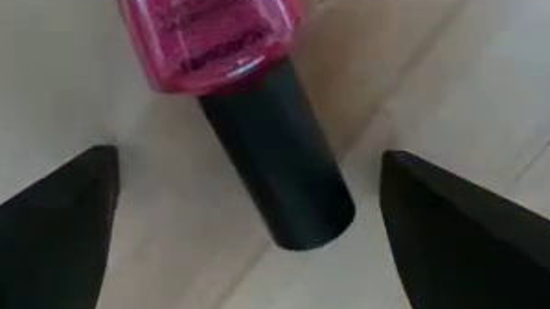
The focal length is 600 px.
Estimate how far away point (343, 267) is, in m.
0.11
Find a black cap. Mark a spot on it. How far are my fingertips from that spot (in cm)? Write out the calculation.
Where the fingertips would meet: pixel (250, 174), depth ≈ 10.9 cm
Black cap: pixel (262, 120), depth ≈ 8.4 cm
Ahead = object depth - fingertip depth = 8.4 - 10.9 = -2.5 cm
Right of the fingertips ≈ -0.1 cm
Down from the fingertips ≈ -1.2 cm
Straight-line distance = √(ahead² + right² + down²) = √((-2.5)² + (-0.1)² + (-1.2)²) = 2.8 cm
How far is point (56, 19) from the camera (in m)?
0.09
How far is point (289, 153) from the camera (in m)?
0.09
